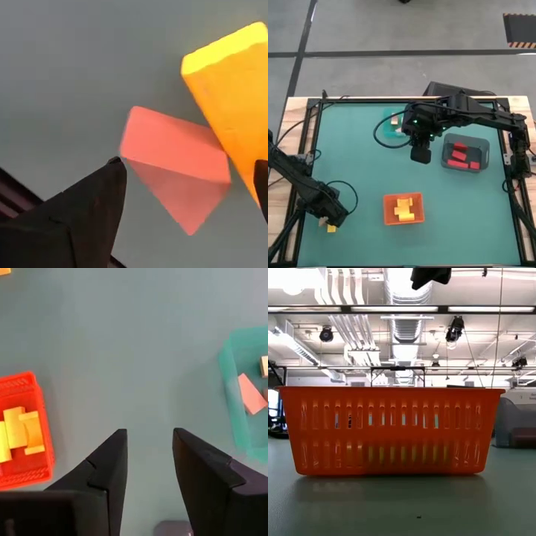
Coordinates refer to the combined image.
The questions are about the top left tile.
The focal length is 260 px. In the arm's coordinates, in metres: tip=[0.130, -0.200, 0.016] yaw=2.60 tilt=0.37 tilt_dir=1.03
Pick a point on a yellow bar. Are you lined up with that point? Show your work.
Yellow bar: at (251, 105)
Where the gripper would land: (192, 170)
Error right in the image ≈ 0.019 m
Error up in the image ≈ 0.031 m
Image right, in the arm's axes = (cos(yaw), sin(yaw)) = (cos(2.60), sin(2.60)) = (-0.857, 0.516)
Image up, in the arm's axes = (-sin(yaw), cos(yaw)) = (-0.516, -0.857)
Move = error right × image right + error up × image up = 0.019 × (-0.857, 0.516) + 0.031 × (-0.516, -0.857) = (-0.032, -0.017) m
Goal = tip + move = (0.130, -0.200) + (-0.032, -0.017) = (0.098, -0.217) m
Distance to move = √((-0.032)² + (-0.017)²) = 0.036 m
Lined up (within 0.02 m)? 0.036 ≥ 0.02, so no
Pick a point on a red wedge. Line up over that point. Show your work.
Red wedge: at (178, 166)
Where the gripper would land: (192, 170)
Error right in the image ≈ -0.006 m
Error up in the image ≈ 0.010 m
Image right, in the arm's axes = (cos(yaw), sin(yaw)) = (cos(2.60), sin(2.60)) = (-0.857, 0.516)
Image up, in the arm's axes = (-sin(yaw), cos(yaw)) = (-0.516, -0.857)
Move = error right × image right + error up × image up = -0.006 × (-0.857, 0.516) + 0.010 × (-0.516, -0.857) = (0.000, -0.012) m
Goal = tip + move = (0.130, -0.200) + (0.000, -0.012) = (0.130, -0.212) m
Distance to move = √(0.000² + (-0.012)²) = 0.012 m
Lined up before moving (within 0.02 m)? 0.012 < 0.02, so yes
